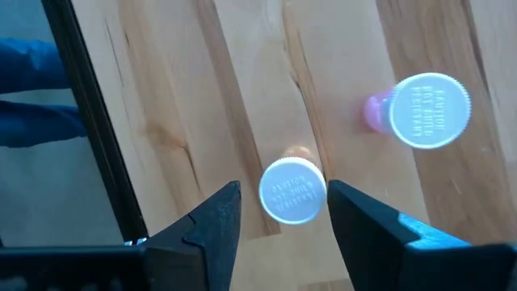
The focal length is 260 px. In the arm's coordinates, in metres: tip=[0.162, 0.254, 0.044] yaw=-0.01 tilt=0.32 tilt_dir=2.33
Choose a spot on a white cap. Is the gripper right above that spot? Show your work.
White cap: pixel (292, 190)
Spot straight below the gripper: (289, 190)
Error right in the image ≈ 0.002 m
Error up in the image ≈ 0.002 m
Image right, in the arm's axes = (cos(yaw), sin(yaw)) = (cos(-0.01), sin(-0.01)) = (1.000, -0.010)
Image up, in the arm's axes = (-sin(yaw), cos(yaw)) = (0.010, 1.000)
Move = error right · image right + error up · image up = 0.002 · (1.000, -0.010) + 0.002 · (0.010, 1.000) = (0.002, 0.002) m
New position = tip + move = (0.162, 0.254) + (0.002, 0.002) = (0.164, 0.256) m
Length of the move = √(0.002² + 0.002²) = 0.003 m
Lined up (within 0.02 m)? 0.003 < 0.02, so yes
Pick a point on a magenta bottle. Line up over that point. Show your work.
Magenta bottle: pixel (428, 111)
Spot straight below the gripper: (289, 190)
Error right in the image ≈ 0.049 m
Error up in the image ≈ 0.033 m
Image right, in the arm's axes = (cos(yaw), sin(yaw)) = (cos(-0.01), sin(-0.01)) = (1.000, -0.010)
Image up, in the arm's axes = (-sin(yaw), cos(yaw)) = (0.010, 1.000)
Move = error right · image right + error up · image up = 0.049 · (1.000, -0.010) + 0.033 · (0.010, 1.000) = (0.049, 0.033) m
New position = tip + move = (0.162, 0.254) + (0.049, 0.033) = (0.211, 0.287) m
Length of the move = √(0.049² + 0.033²) = 0.059 m
Already lined up (within 0.02 m)? 0.059 ≥ 0.02, so no
